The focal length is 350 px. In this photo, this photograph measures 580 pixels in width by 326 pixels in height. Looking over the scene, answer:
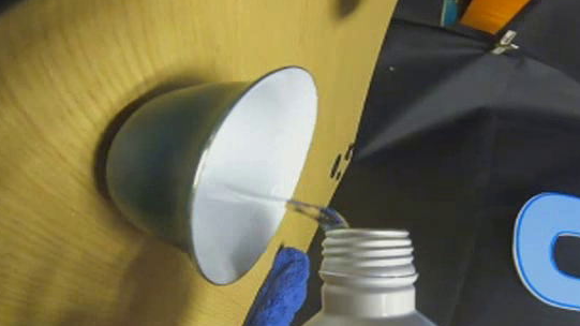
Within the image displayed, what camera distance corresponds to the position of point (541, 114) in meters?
0.476

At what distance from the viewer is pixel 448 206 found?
519 mm

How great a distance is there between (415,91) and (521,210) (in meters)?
0.304

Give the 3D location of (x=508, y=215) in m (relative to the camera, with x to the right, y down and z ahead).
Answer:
(0.351, 0.079, 0.466)

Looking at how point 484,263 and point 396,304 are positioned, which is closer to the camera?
point 396,304

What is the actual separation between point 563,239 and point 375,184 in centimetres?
34.6

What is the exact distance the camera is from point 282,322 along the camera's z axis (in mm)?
331

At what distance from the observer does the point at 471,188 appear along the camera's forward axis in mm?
511

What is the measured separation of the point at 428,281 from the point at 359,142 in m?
0.310

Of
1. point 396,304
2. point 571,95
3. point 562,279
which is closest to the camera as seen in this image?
point 396,304

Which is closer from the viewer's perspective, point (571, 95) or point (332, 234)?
point (332, 234)

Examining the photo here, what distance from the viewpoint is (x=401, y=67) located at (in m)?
0.610

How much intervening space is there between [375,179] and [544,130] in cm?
32.4

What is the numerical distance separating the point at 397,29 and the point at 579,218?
52.9 centimetres

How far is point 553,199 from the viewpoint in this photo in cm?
44.9

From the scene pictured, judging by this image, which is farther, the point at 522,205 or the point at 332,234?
the point at 522,205

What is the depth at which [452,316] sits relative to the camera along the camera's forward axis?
405 mm

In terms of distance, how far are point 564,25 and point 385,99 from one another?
40.6cm

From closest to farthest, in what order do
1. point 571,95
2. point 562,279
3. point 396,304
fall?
1. point 396,304
2. point 562,279
3. point 571,95

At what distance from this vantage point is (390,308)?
0.083 meters

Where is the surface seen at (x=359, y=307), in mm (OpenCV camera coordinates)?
(18, 45, 84)

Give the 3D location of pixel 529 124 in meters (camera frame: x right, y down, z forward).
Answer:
(0.394, -0.102, 0.485)

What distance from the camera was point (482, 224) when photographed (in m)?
0.478
